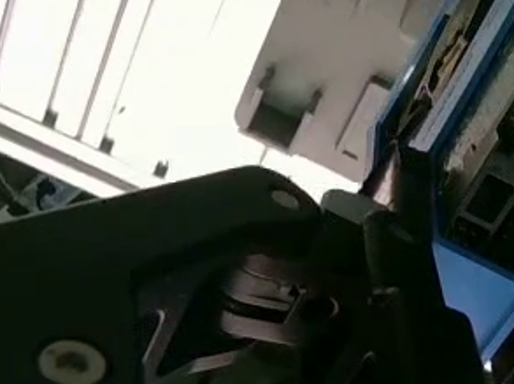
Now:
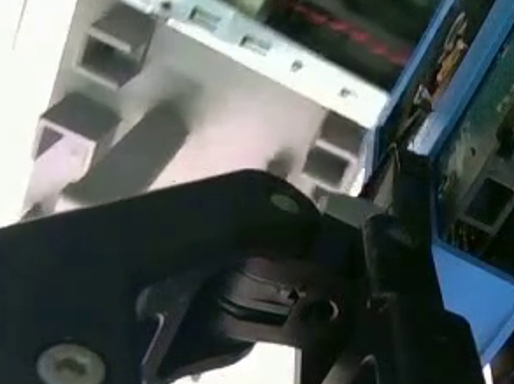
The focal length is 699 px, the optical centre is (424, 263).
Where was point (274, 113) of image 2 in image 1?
out of view
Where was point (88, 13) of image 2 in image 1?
out of view
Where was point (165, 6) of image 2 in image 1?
out of view
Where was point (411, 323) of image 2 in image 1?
on the gripper
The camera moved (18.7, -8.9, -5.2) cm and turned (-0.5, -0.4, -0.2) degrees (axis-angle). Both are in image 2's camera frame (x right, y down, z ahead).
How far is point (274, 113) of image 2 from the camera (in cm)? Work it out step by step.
In image 1: out of view, so can't triangulate
Estimated depth ≈ 47.2 cm
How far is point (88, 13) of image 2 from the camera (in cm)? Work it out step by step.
In image 1: out of view, so can't triangulate
Estimated depth ≈ 43.8 cm
